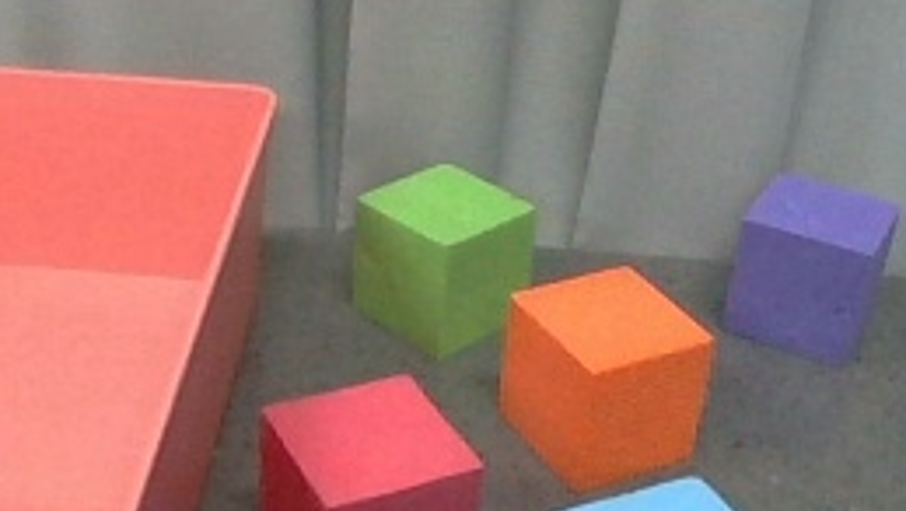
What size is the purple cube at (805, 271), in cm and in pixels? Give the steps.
True span ≈ 8.0 cm
Endpoints: (784, 347), (830, 185)
Span in the image = √((830 - 784)² + (347 - 185)²) = 168 px
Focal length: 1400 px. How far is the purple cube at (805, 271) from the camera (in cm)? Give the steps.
Depth = focal length · true span / span in the image = 1400 · 8.0 / 168 = 66.7 cm
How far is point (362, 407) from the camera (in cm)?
50.2
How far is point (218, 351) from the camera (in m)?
0.53
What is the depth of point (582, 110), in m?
0.72
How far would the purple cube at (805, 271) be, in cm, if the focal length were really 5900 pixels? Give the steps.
Depth = focal length · true span / span in the image = 5900 · 8.0 / 168 = 281.0 cm
